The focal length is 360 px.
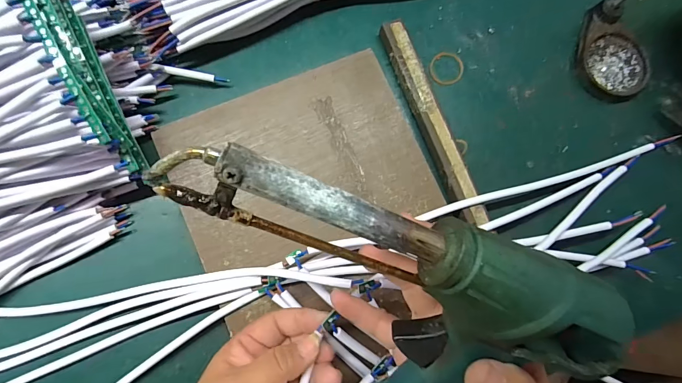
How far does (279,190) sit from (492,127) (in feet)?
0.90

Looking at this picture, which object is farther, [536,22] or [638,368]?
[638,368]

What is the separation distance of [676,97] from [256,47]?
0.39m

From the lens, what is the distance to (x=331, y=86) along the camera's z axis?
0.31 metres

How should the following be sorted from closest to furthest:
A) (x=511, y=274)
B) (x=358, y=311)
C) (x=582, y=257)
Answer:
(x=511, y=274), (x=358, y=311), (x=582, y=257)

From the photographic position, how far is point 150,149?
28.9 cm

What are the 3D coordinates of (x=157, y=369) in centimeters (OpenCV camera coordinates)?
(-14.0, 13.6, 27.0)

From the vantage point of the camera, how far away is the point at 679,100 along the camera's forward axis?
34.2cm

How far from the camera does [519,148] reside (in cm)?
32.9

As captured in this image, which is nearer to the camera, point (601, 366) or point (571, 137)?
point (601, 366)

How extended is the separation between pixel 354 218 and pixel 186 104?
0.24 metres

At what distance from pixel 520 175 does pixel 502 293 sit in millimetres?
226

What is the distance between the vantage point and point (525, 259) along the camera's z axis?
135 mm

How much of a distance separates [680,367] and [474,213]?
829mm

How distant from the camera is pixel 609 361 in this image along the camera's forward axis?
14.4 centimetres

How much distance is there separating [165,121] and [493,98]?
28.9cm

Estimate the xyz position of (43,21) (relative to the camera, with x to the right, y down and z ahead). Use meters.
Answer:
(-0.184, -0.105, 0.221)

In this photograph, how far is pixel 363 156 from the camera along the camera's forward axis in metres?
0.30

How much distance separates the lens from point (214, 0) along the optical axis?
0.29 meters

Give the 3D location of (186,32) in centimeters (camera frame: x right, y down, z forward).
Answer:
(-12.5, -12.8, 28.8)

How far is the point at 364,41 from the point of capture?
1.081ft

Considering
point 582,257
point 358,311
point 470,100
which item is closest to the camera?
point 358,311

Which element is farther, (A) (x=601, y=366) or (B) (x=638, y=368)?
(B) (x=638, y=368)
